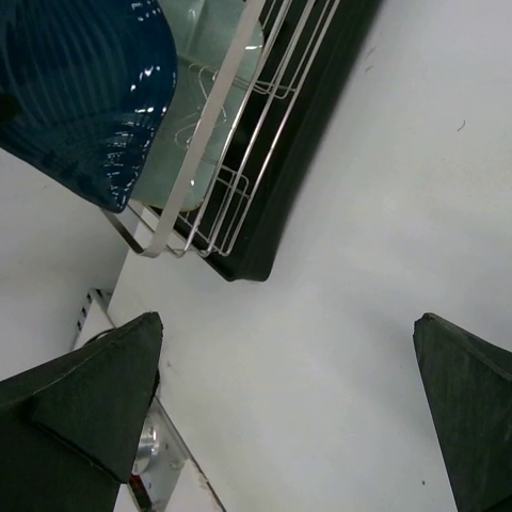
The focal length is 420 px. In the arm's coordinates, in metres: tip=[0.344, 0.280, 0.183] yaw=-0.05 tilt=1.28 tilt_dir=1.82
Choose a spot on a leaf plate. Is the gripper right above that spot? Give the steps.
Leaf plate: at (76, 96)
Spot straight below the gripper: (491, 352)
Offset right in the picture ≈ -0.210 m
Offset up in the picture ≈ 0.199 m
Picture right, in the arm's axes = (cos(yaw), sin(yaw)) = (cos(-0.05), sin(-0.05)) = (0.999, -0.050)
Picture up, in the arm's axes = (-sin(yaw), cos(yaw)) = (0.050, 0.999)
Move = offset right × picture right + offset up × picture up = -0.210 × (0.999, -0.050) + 0.199 × (0.050, 0.999) = (-0.200, 0.209) m
Target = tip + move = (0.344, 0.280) + (-0.200, 0.209) = (0.144, 0.489) m
Length of the move = √((-0.200)² + 0.209²) = 0.289 m
Lined up (within 0.02 m)? 0.289 ≥ 0.02, so no
